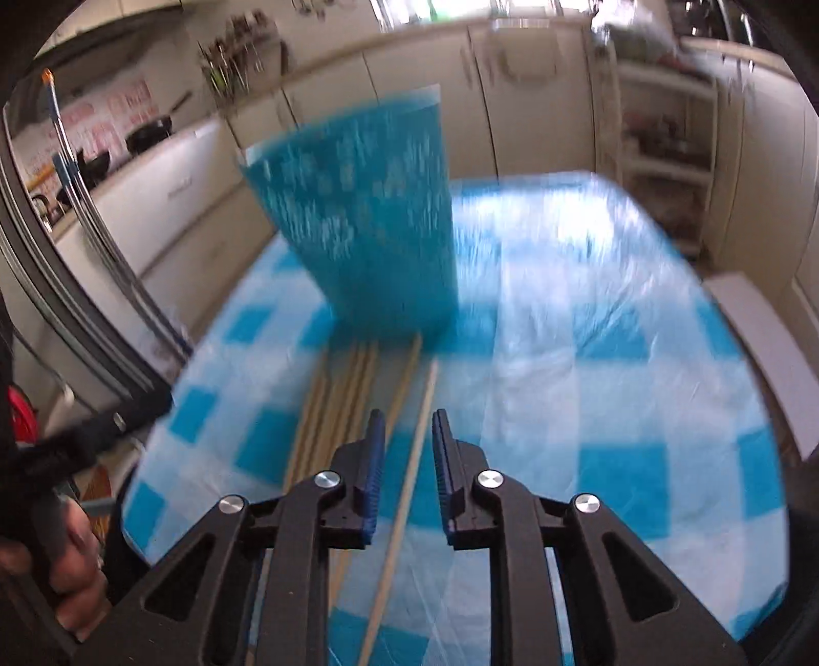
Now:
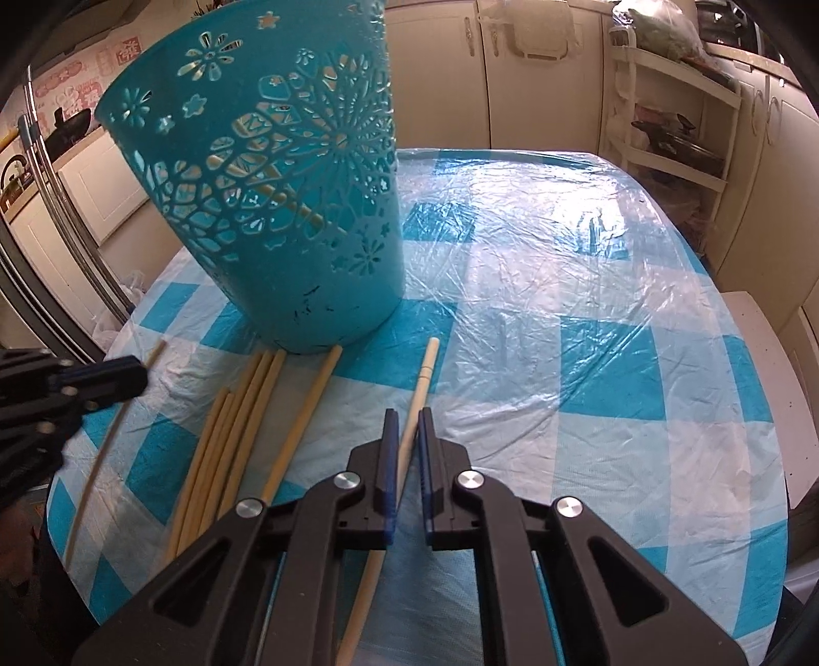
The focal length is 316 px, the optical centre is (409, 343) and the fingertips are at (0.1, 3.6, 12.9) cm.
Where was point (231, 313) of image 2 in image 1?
[326, 318]
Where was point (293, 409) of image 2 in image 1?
[392, 385]
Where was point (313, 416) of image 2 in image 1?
[408, 390]
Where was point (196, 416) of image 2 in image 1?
[298, 402]
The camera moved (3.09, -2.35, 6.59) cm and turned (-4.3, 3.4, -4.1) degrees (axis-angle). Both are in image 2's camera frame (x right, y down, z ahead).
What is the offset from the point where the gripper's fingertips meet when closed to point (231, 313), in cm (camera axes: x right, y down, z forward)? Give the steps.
Match in image 1: (326, 318)
Lens distortion: too large to triangulate
Depth by eye ≈ 19.7 cm
Right of the camera ≈ -12.6 cm
Down from the camera ≈ -2.1 cm
Offset = (right, down, depth) − fingertips = (-12.6, -2.1, 19.7) − (0.1, 3.6, 12.9) = (-12.7, -5.7, 6.8) cm
Is that point where the fingertips would close? no
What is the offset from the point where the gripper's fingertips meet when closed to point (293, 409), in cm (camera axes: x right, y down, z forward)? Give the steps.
Match in image 1: (392, 385)
Lens distortion: too large to triangulate
Depth by eye ≈ 14.3 cm
Right of the camera ≈ -5.6 cm
Down from the camera ≈ 3.2 cm
Offset = (right, down, depth) − fingertips = (-5.6, 3.2, 14.3) − (0.1, 3.6, 12.9) = (-5.7, -0.4, 1.4) cm
Is that point where the fingertips would close? no
